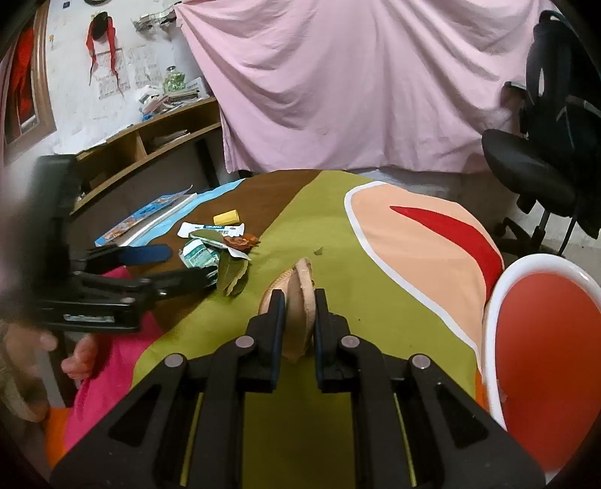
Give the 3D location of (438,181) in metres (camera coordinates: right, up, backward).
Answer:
(0.629, 0.259, -0.858)

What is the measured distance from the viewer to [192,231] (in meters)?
0.252

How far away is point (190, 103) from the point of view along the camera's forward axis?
81.0 cm

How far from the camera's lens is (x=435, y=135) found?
72.9 centimetres

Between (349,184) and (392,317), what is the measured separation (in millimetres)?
181

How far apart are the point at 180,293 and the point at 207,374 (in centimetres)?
9.2

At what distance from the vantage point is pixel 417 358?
0.207 feet

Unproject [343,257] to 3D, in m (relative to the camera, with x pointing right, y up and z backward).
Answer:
(0.039, -0.015, -0.189)

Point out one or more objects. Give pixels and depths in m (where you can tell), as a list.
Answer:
- crumpled brown paper (299, 301): 0.107 m
- red bin (541, 361)

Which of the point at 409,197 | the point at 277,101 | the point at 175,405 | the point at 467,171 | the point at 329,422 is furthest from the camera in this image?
the point at 277,101

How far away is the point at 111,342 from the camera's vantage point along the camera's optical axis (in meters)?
0.138

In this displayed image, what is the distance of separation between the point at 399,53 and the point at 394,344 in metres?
0.956

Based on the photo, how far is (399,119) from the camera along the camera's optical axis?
0.766 meters

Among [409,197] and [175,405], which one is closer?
[175,405]

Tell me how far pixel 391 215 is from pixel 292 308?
150mm

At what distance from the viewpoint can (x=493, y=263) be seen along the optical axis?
175 mm

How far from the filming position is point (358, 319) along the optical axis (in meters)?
0.136

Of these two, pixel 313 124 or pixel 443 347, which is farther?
pixel 313 124
